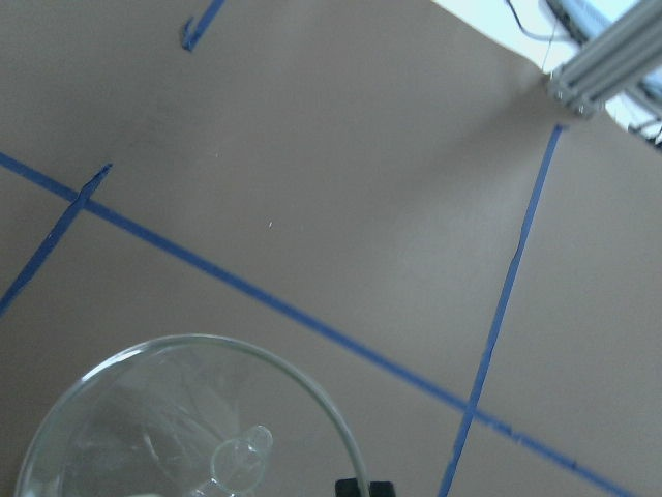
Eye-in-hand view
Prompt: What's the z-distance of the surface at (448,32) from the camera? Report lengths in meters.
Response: 0.563 m

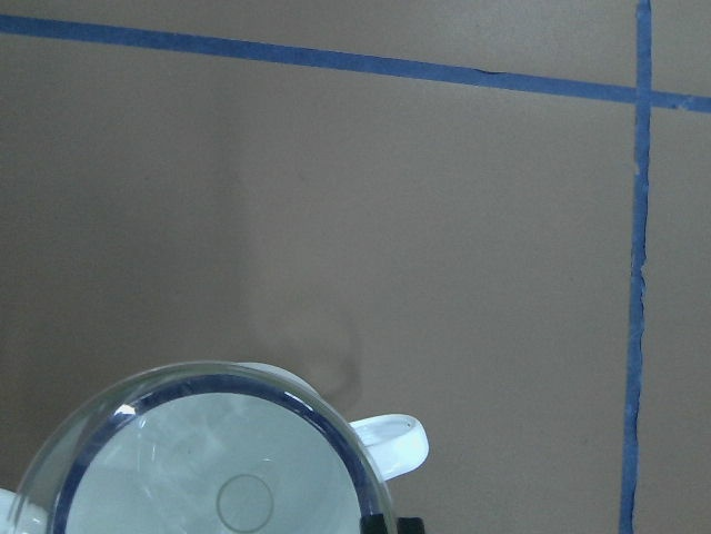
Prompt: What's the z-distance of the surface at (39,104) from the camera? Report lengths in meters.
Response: 0.265 m

